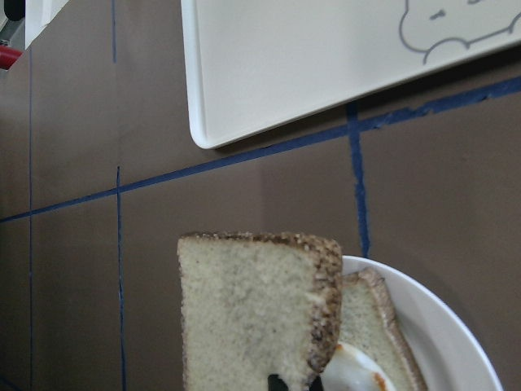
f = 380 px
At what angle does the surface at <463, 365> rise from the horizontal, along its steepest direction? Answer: 23°
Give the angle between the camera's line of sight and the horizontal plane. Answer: 48°
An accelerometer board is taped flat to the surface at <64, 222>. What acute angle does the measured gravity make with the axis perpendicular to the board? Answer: 0°
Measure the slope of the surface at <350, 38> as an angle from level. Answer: 1°
